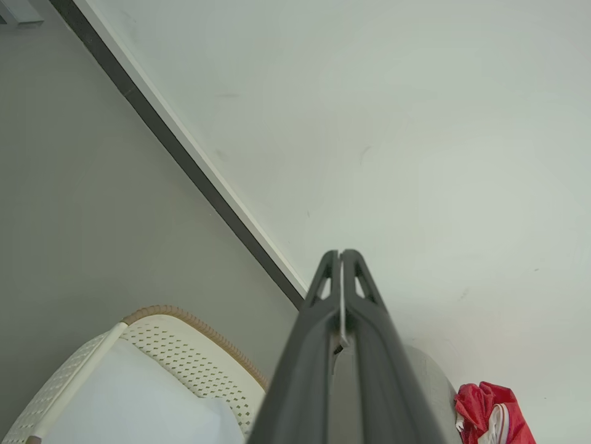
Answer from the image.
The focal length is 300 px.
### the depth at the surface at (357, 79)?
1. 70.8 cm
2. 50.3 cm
2

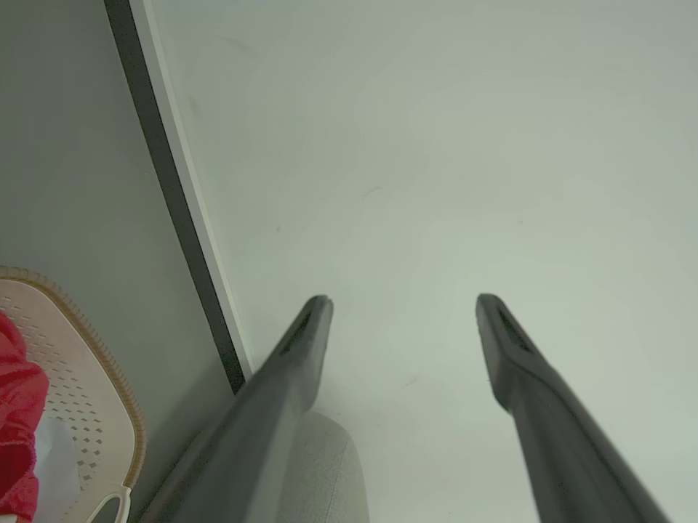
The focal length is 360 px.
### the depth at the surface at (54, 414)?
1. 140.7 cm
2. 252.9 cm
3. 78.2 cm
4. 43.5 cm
4

